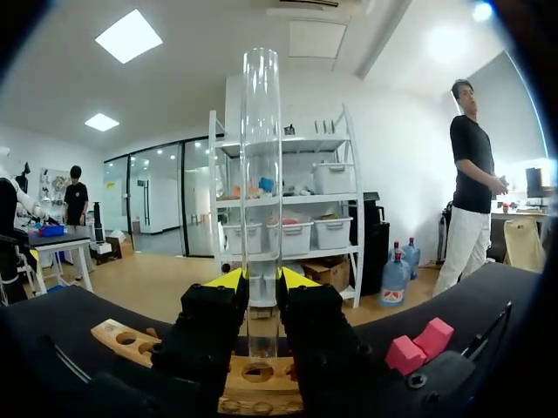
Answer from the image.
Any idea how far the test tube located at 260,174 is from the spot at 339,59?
231 cm.

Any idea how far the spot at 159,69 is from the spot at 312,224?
255 cm.

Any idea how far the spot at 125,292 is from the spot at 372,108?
370 cm.

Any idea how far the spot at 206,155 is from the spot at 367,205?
287 cm.

